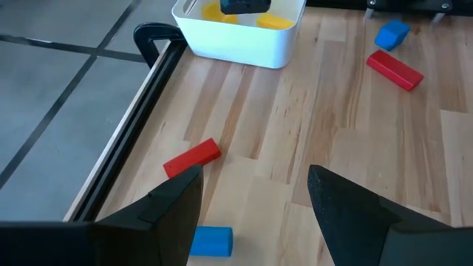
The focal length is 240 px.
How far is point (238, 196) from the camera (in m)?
0.30
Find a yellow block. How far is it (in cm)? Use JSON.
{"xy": [270, 21], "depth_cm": 42.2}
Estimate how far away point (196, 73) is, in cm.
40.5
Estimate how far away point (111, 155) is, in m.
0.34
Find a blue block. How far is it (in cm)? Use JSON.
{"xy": [393, 32], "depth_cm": 36.4}
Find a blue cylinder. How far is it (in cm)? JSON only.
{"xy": [212, 243], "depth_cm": 25.3}
